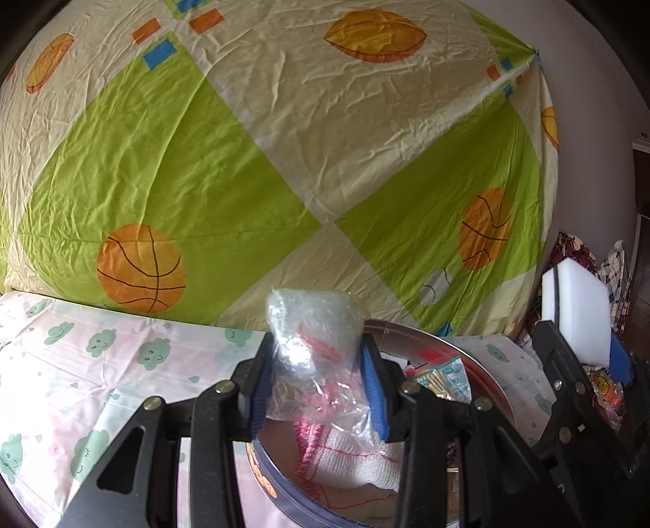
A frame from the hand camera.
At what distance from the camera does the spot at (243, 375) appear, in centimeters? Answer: 8.7 cm
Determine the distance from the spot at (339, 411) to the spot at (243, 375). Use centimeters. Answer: 4.6 cm
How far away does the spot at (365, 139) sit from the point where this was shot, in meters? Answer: 0.270 m
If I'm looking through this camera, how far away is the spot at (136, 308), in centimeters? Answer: 30.9 cm
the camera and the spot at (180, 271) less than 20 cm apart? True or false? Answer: false
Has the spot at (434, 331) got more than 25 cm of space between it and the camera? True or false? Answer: true
